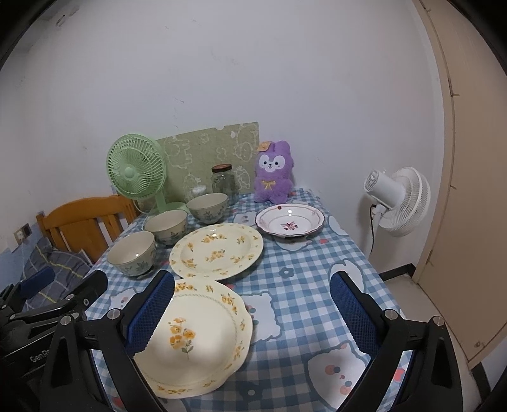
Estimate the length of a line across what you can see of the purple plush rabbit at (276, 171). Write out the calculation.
True size ≈ 12.6 cm
Opposite edges: (255, 171), (291, 172)
Size in the image = √((291 − 255)² + (172 − 171)²) = 36 px
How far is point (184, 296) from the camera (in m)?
0.307
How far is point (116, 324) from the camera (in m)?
0.058
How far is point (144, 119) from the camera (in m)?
0.613
